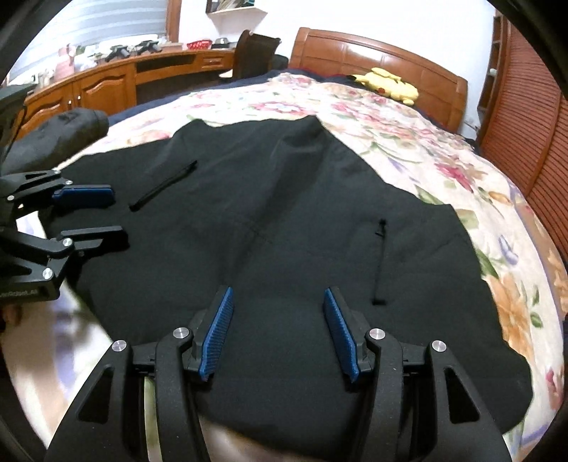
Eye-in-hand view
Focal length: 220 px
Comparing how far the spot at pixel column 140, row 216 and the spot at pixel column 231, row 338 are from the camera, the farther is the spot at pixel column 140, row 216.
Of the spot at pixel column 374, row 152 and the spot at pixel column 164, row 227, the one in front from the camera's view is the spot at pixel column 164, row 227.
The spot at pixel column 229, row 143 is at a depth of 26.3 cm.
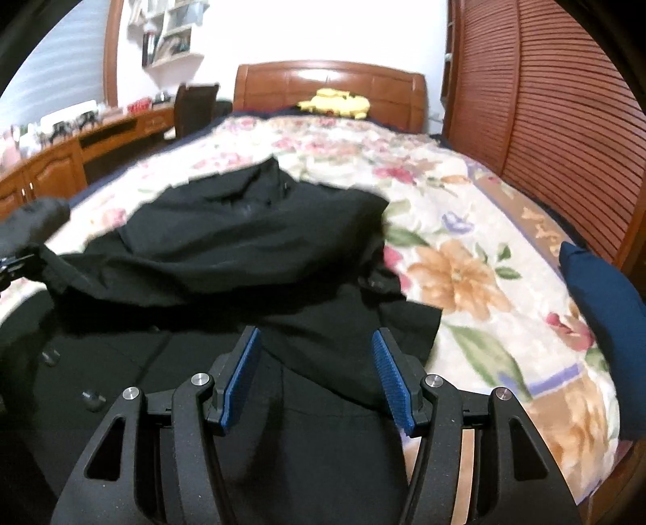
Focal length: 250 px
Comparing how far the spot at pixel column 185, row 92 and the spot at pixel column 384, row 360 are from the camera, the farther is the spot at pixel column 185, row 92.
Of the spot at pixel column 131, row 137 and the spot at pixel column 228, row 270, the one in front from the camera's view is the spot at pixel column 228, row 270.
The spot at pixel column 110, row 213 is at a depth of 41.1 cm.
